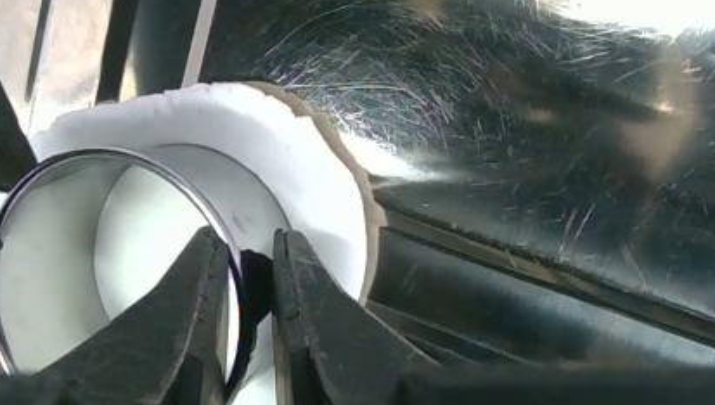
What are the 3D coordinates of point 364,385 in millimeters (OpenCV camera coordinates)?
(0, 18, 76)

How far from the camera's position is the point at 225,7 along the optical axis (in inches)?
6.50

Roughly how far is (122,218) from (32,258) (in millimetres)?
22

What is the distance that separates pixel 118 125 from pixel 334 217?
0.06m

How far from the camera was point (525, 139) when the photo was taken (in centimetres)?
15.2

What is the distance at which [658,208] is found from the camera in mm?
147

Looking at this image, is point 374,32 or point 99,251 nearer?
point 374,32

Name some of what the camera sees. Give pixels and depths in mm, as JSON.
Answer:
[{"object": "wrapper", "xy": [309, 156], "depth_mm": 160}]

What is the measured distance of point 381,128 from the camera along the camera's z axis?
160 millimetres

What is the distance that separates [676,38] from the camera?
14.2cm

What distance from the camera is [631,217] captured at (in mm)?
149

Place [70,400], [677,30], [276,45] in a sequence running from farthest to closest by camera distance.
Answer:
[276,45], [677,30], [70,400]

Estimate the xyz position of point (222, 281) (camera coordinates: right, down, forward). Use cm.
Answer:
(-2.3, 1.3, 12.5)

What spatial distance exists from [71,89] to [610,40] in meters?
0.12

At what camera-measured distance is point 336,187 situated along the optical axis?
16.1cm

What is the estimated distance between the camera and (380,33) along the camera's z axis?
0.514 feet

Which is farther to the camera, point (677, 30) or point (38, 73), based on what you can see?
point (38, 73)

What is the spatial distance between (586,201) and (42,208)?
0.377 feet
